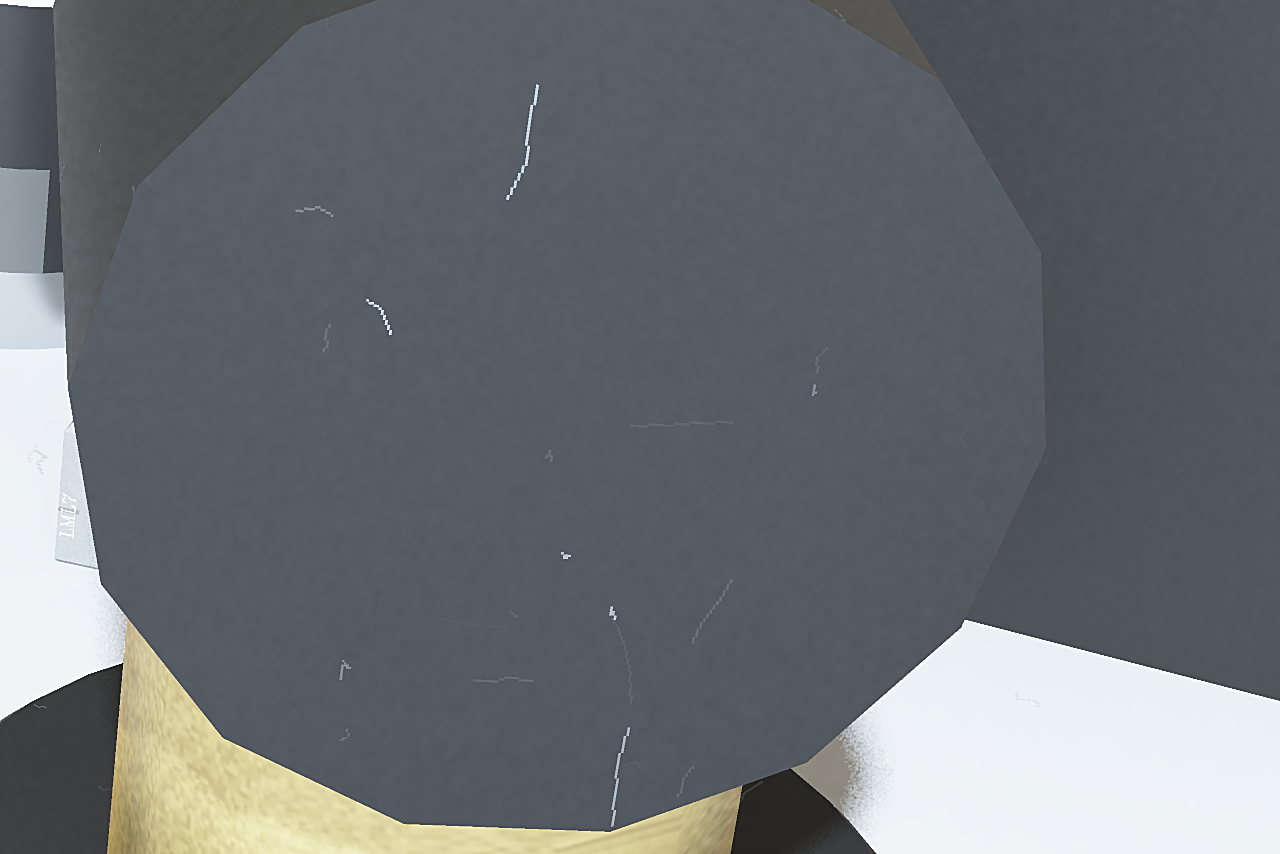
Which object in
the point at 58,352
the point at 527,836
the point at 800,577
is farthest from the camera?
the point at 58,352

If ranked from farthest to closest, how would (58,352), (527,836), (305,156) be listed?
(58,352) > (527,836) > (305,156)

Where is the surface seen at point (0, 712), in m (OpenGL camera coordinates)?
(-0.095, -0.042, -0.527)

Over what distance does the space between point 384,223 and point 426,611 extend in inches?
1.70

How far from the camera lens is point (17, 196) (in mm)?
624

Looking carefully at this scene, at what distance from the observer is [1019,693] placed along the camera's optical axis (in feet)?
1.885

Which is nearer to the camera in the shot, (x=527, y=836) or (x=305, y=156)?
(x=305, y=156)

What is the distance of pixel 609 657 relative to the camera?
0.367 m

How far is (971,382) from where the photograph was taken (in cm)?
35.9

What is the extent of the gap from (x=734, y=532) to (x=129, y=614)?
0.062 metres

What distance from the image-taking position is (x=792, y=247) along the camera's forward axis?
34.9 centimetres

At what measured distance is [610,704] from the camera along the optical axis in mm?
369

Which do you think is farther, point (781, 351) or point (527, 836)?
point (527, 836)

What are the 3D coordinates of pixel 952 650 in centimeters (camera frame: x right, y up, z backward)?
(5.1, -3.7, -58.5)

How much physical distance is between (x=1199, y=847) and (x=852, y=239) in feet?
0.710

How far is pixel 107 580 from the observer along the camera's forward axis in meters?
0.354

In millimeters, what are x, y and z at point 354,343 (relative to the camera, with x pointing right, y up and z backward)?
(-28, 8, -346)

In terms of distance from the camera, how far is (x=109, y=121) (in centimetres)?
36.4

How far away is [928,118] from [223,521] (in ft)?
0.262

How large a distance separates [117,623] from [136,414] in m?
0.214

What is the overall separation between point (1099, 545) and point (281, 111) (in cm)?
27.6

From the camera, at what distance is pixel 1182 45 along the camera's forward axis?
54.6 cm
